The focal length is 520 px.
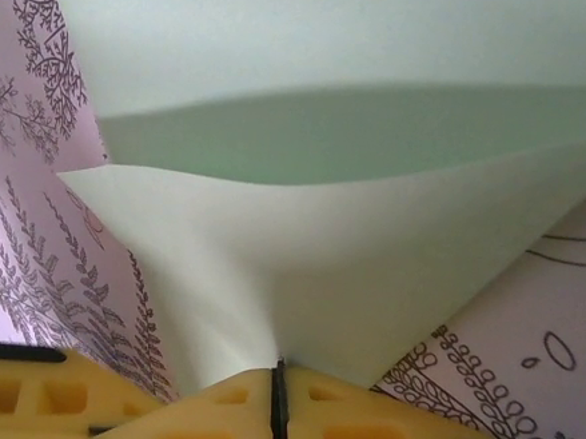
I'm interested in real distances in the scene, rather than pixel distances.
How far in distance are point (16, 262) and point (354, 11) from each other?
170 mm

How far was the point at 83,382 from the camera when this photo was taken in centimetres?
11.7

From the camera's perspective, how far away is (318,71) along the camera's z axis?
0.223 feet

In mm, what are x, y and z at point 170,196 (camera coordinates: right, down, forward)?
(-24, -4, 100)

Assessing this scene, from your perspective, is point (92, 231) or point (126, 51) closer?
point (126, 51)

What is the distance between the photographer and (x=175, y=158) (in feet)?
0.314

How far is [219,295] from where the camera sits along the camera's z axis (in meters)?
0.099

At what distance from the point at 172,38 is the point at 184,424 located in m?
0.060

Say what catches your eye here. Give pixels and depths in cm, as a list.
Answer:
- sheet [377, 234]: 6.9 cm

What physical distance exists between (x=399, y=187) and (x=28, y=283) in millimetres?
164

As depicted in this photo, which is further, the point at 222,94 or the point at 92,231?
the point at 92,231

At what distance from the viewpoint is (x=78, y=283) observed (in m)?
0.150

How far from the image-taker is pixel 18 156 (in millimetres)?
151

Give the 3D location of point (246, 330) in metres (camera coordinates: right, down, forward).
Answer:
(-0.009, 0.020, 0.098)

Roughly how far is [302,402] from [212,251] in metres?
0.032

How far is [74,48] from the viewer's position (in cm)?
10.8

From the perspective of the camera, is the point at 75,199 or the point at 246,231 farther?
the point at 75,199

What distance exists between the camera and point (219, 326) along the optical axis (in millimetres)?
104
